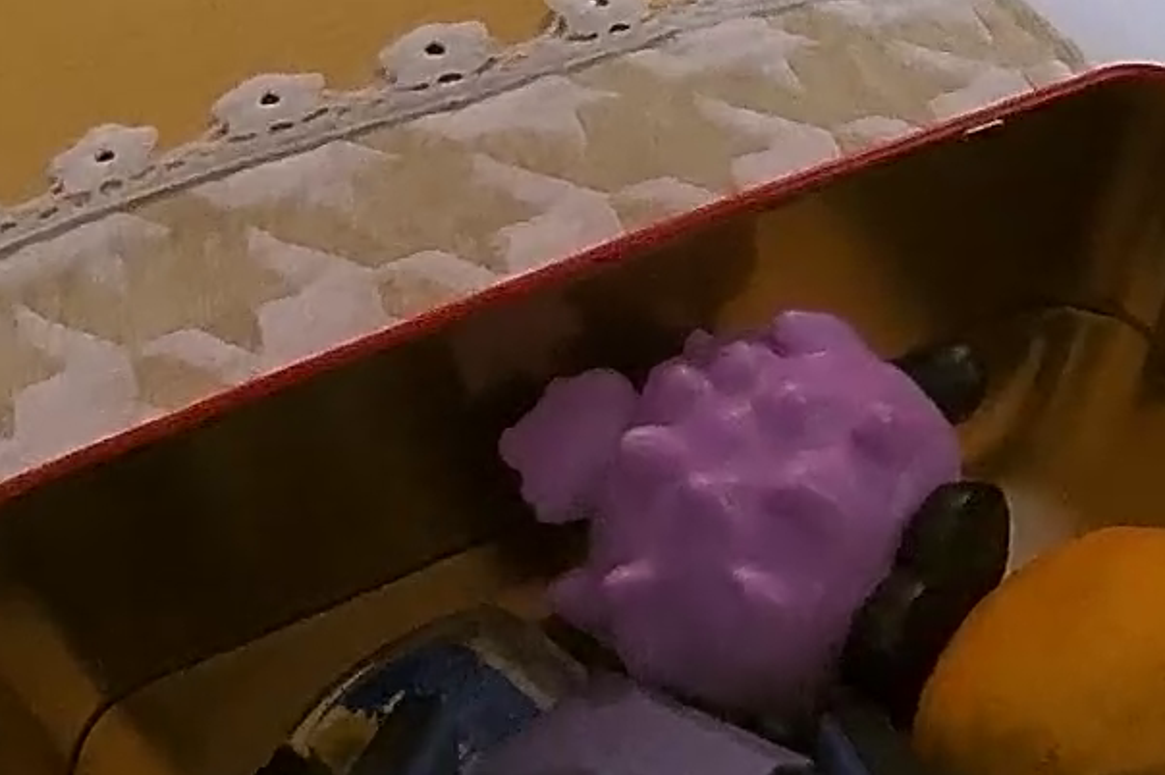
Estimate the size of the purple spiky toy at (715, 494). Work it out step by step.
Actual size ≈ 4.8 cm
Edge pixels: (604, 639), (847, 325)
Size in the image = sqrt((847 - 604)^2 + (639 - 325)^2) = 397 px
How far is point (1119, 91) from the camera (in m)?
0.189
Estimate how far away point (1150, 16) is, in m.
0.297
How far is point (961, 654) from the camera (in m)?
0.152
